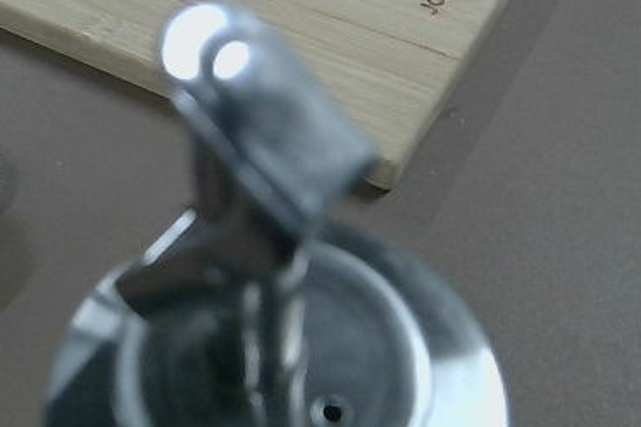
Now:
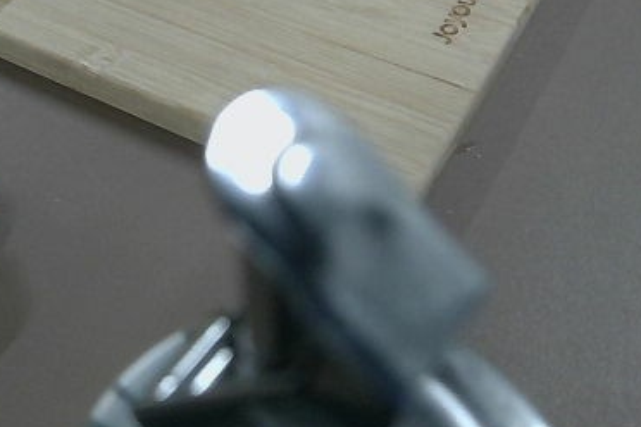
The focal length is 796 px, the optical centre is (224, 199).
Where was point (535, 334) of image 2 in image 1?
[511, 285]
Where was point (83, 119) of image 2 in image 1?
[85, 88]
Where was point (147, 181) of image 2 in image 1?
[146, 145]
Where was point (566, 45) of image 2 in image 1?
[549, 16]
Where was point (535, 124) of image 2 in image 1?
[517, 91]
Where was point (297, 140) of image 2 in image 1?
moved
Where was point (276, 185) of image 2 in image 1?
moved
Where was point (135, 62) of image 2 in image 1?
[134, 33]
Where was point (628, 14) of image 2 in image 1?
out of view
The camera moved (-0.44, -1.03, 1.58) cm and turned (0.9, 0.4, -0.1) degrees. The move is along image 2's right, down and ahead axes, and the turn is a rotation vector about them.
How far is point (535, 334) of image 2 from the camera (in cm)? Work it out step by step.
Match in image 1: (511, 285)
Lens distortion: small
Corrected for the turn = (511, 285) rotated by (-0.9, -0.4, 0.1) degrees = (505, 298)
Shift in y = 298 − 334 = -36 px
Pixels from centre = 298 − 199 = 99 px
Depth = (focal length × move down − pixels from centre × move ahead) / shift = (796 × (-1.03) − 99 × 1.58) / (-36) = (-819.88 − 156.42) / (-36) = -976.3 / (-36) = 27.1 cm
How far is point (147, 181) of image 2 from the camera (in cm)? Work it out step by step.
Match in image 1: (146, 145)
Lens distortion: small
Corrected for the turn = (146, 145) rotated by (-0.9, -0.4, 0.1) degrees = (141, 157)
Shift in y = 157 − 181 = -24 px
Pixels from centre = 157 − 199 = -42 px
Depth = (focal length × move down − pixels from centre × move ahead) / shift = (796 × (-1.03) − (-42) × 1.58) / (-24) = (-819.88 − (-66.36)) / (-24) = -753.52 / (-24) = 31.4 cm
